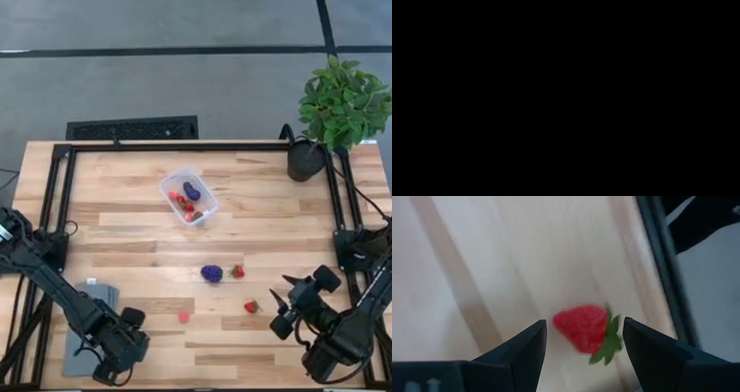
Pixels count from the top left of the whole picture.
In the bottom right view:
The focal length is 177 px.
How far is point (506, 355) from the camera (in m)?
0.062
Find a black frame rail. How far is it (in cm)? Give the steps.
Pixel: (663, 267)
Edge pixels: (659, 275), (679, 269)
Size in the image = √((679 − 659)² + (275 − 269)²) = 21 px
True size ≈ 1.8 cm
Depth = focal length × true size ÷ size in the image = 177 × 1.8 ÷ 21 = 15.2 cm
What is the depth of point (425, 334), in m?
0.109
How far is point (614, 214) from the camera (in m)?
0.136
